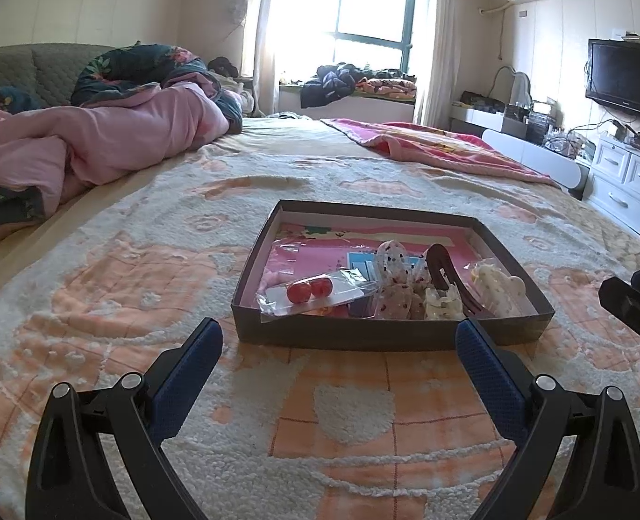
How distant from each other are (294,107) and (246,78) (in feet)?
1.91

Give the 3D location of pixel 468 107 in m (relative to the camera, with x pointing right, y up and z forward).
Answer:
(1.474, 1.514, 2.310)

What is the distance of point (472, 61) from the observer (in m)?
2.22

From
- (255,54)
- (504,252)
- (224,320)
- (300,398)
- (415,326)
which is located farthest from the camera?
(255,54)

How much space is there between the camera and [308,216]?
16.09 inches

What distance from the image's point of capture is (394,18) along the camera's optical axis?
8.148 feet

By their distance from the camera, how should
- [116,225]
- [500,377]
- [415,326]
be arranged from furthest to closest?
[116,225], [415,326], [500,377]

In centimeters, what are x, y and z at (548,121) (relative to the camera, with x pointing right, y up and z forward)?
(181.6, 108.2, 155.2)

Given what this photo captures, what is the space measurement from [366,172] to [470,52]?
9.501 ft

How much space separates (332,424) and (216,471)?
8.1 centimetres

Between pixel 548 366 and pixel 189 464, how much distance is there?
30.1 cm

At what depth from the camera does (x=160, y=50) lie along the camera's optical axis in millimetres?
879

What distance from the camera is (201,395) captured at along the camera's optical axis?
6.94 inches

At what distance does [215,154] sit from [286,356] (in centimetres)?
69.5

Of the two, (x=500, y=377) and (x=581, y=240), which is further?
(x=581, y=240)

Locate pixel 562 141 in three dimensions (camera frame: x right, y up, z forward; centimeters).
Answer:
(179.8, 85.5, 143.2)

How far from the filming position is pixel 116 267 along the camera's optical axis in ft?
0.98

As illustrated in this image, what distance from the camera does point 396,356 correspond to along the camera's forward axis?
22.2 centimetres

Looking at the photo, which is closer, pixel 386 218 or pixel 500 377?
pixel 500 377

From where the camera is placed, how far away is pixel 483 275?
26.1 cm

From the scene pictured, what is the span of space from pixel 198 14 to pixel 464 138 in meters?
2.74

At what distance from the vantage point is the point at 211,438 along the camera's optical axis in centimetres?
14.8

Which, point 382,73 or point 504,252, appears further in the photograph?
point 382,73
